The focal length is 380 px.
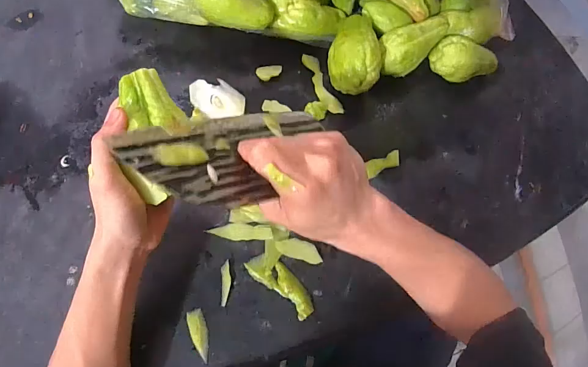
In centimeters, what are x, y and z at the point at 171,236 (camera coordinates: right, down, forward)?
(-12.9, 5.8, 38.3)

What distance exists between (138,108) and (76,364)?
22.1 centimetres

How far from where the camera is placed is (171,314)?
350 mm

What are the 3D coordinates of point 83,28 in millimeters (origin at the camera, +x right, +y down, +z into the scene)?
(-331, -248, 494)

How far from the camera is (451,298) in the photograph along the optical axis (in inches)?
12.86

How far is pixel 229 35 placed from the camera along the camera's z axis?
1.708ft

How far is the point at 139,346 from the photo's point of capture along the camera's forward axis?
1.096ft

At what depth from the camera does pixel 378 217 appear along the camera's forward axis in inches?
12.22

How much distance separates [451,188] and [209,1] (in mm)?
395

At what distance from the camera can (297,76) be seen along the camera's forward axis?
50.4 centimetres

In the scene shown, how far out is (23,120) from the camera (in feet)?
1.349

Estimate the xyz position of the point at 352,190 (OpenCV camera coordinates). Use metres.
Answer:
(0.046, 0.006, 0.293)

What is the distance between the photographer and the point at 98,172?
0.238m

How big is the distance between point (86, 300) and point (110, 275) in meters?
0.031

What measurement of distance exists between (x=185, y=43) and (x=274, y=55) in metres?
0.135

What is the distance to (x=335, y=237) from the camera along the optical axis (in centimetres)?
30.8

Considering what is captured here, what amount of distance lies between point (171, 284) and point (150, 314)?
0.039 metres
